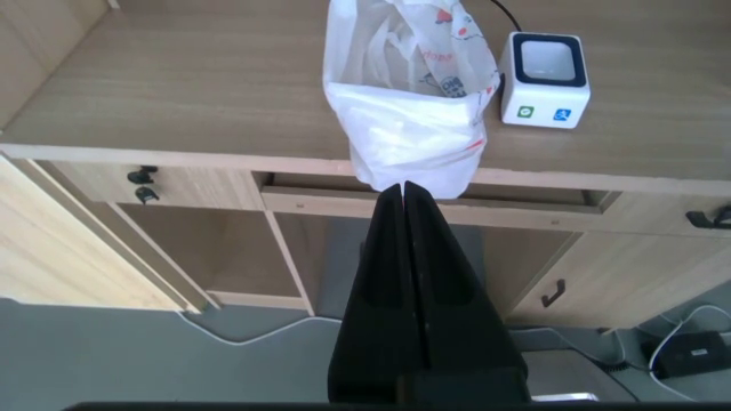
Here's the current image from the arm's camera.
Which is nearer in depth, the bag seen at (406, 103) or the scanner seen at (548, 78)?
the bag
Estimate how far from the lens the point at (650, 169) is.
~43.9 cm
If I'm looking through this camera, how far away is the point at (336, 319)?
~102.8 cm
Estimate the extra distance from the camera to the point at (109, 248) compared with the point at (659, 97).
~16.4 cm
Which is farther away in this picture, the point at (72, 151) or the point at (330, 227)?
the point at (330, 227)
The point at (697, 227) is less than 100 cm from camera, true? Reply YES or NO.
YES
